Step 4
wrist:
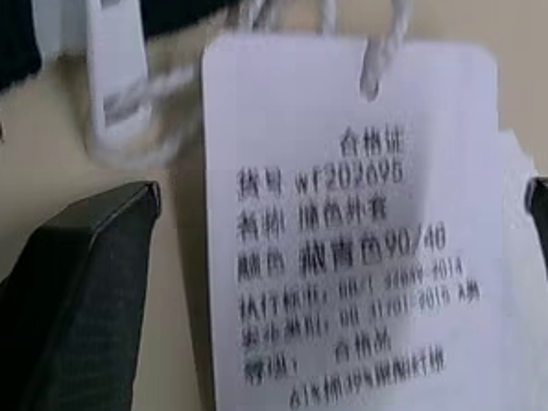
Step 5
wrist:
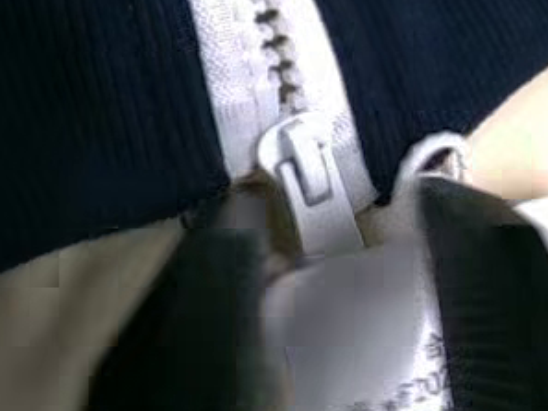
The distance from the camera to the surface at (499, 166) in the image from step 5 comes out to 4.8 in.
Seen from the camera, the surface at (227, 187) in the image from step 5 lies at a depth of 3.7 in.
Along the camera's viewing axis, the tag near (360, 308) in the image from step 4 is 4.4 in out.
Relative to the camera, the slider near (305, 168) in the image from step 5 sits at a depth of 3.8 in.
